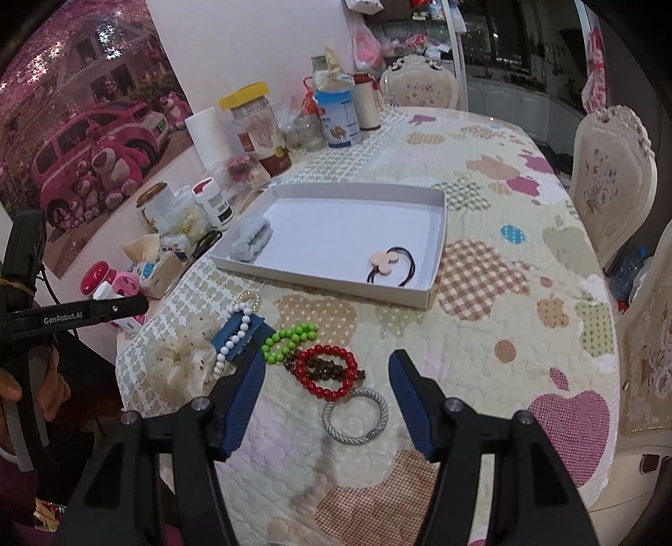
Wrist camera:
Operator: Pixel (x=484, y=392) is it farther from camera than the blue scrunchie located at (x=252, y=240)?
Robot: No.
Operator: Can you tell how far pixel (x=216, y=437) is from the camera? Give it in m. Round it.
Robot: Roughly 0.06 metres.
Operator: Which of pixel (x=325, y=196) and pixel (x=432, y=405) is at the front, depth-wise?
Robot: Pixel (x=432, y=405).
Operator: Depth estimate for pixel (x=164, y=269), please. Give it in m. Round it.
Robot: Roughly 0.42 metres.
Operator: What's the distance from my viewpoint to pixel (x=353, y=193)? Give it in m. Round it.
Robot: Roughly 0.43 metres.
Operator: Is pixel (x=148, y=101) less than 0.2 metres out from the lens?
Robot: No.
Operator: Report the point-to-point distance between pixel (x=216, y=437) and pixel (x=484, y=392). Give it in m. Round it.
Robot: Roughly 0.23 metres.
